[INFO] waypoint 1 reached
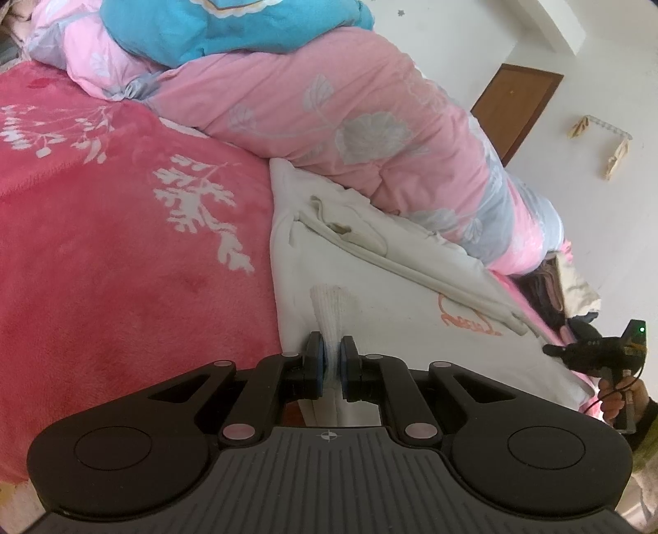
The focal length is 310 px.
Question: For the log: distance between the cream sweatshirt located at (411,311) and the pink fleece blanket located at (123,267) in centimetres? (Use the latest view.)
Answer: Roughly 21.4 cm in a straight line.

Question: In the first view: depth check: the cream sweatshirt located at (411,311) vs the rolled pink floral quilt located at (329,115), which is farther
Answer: The rolled pink floral quilt, by depth.

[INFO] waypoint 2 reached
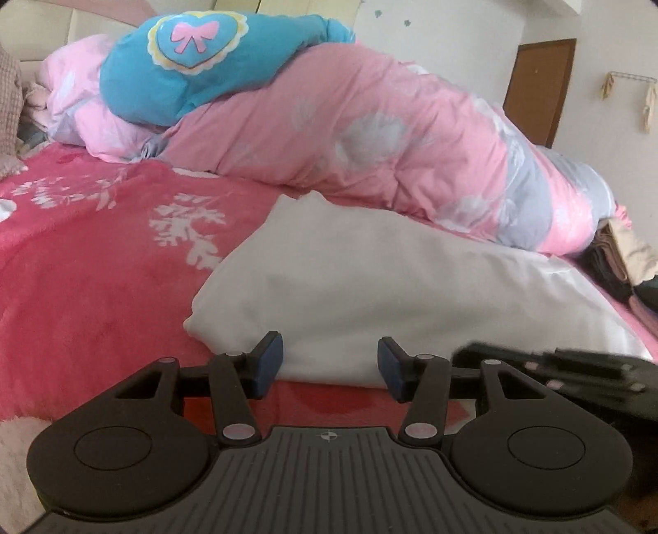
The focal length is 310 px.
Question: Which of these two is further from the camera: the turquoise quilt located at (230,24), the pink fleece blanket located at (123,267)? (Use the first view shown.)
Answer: The turquoise quilt is more distant.

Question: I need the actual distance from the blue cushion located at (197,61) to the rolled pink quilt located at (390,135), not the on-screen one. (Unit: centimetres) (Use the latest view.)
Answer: approx 29.2 cm

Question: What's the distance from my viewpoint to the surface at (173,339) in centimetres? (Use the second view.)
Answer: Estimated at 13.9 cm.

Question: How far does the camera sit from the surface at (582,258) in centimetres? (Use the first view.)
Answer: I'd estimate 133.6 cm.

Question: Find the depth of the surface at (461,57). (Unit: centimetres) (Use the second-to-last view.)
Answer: Looks like 219.4 cm.

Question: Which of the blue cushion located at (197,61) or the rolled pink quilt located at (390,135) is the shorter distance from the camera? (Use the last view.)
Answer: Closer: the blue cushion

